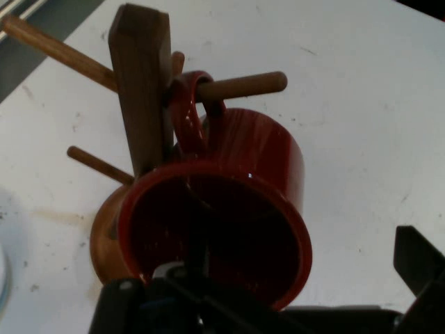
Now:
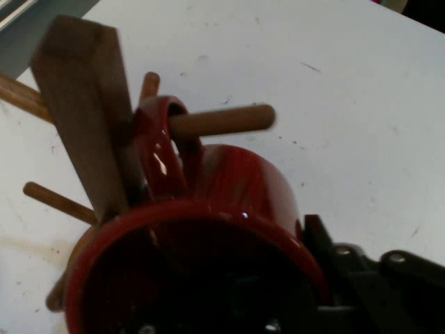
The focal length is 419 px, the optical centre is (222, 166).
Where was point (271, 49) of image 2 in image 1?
[271, 35]
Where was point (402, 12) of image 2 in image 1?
out of view
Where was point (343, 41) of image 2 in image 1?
[339, 26]
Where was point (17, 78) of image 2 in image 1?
[39, 65]
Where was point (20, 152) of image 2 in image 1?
[44, 131]
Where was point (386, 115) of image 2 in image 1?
[378, 93]
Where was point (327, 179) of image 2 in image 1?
[323, 153]
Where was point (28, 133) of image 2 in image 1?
[51, 114]
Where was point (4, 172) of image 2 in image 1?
[31, 149]
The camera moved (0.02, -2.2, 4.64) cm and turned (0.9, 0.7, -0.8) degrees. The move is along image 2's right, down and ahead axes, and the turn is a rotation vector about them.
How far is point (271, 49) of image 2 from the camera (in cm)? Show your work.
Match in image 1: (271, 35)
Lens distortion: small
With the camera's turn undone = (271, 35) rotated by (-0.9, -0.7, 0.8) degrees = (267, 43)
Shift in y = 43 - 49 = -6 px, too small to triangulate
Depth by eye ≈ 56.7 cm
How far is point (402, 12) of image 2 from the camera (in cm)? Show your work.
Match in image 1: out of view, so can't triangulate
Depth by eye ≈ 103.9 cm
